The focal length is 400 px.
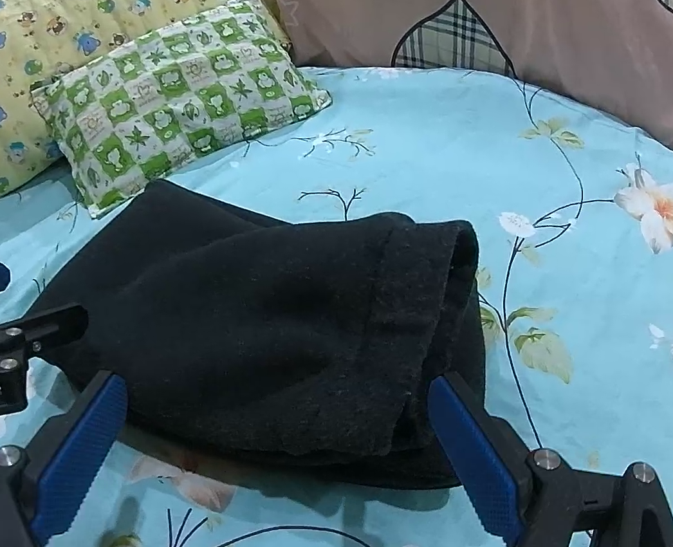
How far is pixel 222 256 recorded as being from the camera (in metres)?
0.188

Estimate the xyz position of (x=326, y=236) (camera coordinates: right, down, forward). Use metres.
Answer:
(-0.004, -0.016, 0.172)

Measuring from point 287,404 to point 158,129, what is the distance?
1.245 feet

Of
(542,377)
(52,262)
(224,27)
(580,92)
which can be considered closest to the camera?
(542,377)

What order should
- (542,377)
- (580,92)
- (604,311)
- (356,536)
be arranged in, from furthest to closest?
1. (580,92)
2. (604,311)
3. (542,377)
4. (356,536)

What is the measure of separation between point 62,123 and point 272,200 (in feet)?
0.970

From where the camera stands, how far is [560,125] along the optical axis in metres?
0.365

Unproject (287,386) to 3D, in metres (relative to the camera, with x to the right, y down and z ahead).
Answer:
(-0.019, 0.046, 0.155)

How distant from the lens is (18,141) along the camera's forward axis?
364 mm

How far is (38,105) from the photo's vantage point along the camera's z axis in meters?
0.368

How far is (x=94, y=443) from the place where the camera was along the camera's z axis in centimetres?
8.5

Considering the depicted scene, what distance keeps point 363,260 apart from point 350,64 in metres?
0.483

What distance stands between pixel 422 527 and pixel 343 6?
587mm

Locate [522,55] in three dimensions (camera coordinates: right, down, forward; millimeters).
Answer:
(233, -255, 385)

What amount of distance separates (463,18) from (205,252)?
0.433m

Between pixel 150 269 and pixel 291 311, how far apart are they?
10.2cm

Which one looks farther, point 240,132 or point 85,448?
point 240,132

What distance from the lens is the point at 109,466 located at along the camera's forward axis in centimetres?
17.0

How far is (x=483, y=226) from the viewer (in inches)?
11.59

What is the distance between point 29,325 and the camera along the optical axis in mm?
132

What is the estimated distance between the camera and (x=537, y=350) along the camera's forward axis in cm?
20.9

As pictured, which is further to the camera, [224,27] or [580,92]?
[224,27]

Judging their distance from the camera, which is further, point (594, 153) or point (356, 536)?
point (594, 153)
